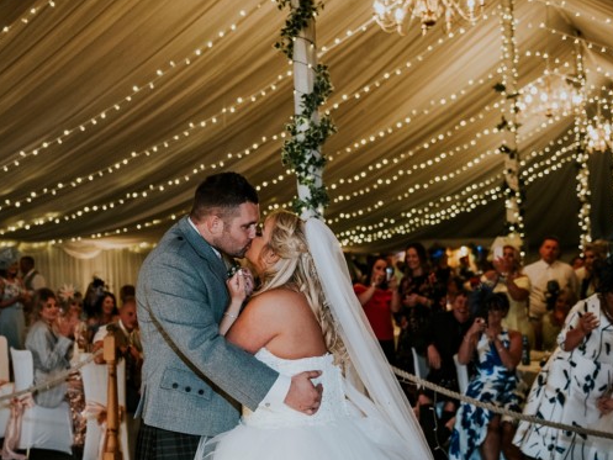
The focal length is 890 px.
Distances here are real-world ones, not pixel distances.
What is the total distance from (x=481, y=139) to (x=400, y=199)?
2.20m

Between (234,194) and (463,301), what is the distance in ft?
10.4

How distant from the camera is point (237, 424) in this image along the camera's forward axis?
2770 mm

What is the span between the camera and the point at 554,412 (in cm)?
456

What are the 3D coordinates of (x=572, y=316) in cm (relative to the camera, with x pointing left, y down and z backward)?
(-134, 44, -460)

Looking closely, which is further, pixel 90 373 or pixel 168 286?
pixel 90 373

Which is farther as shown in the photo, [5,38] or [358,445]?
[5,38]

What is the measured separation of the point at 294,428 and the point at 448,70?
6839 millimetres

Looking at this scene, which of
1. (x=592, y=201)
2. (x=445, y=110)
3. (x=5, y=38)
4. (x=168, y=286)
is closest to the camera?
(x=168, y=286)

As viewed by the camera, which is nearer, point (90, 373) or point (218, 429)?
point (218, 429)

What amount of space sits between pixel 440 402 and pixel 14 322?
15.9 feet

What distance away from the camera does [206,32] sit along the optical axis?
6.10 meters

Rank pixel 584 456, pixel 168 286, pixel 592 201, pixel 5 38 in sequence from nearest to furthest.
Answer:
pixel 168 286 → pixel 584 456 → pixel 5 38 → pixel 592 201

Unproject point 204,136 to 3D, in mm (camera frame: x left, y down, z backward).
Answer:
(920, -842, -7965)

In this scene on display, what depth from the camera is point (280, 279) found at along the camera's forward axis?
2.80m

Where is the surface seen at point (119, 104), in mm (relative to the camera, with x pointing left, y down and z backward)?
(1413, -950, -6649)

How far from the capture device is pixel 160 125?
291 inches

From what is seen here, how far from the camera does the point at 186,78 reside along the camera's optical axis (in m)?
6.58

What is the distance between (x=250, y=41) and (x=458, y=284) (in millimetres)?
2920

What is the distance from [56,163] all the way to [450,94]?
421 cm

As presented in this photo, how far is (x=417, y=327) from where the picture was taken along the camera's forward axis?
6119 mm

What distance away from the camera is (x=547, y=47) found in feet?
34.8

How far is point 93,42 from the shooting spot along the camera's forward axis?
18.6 feet
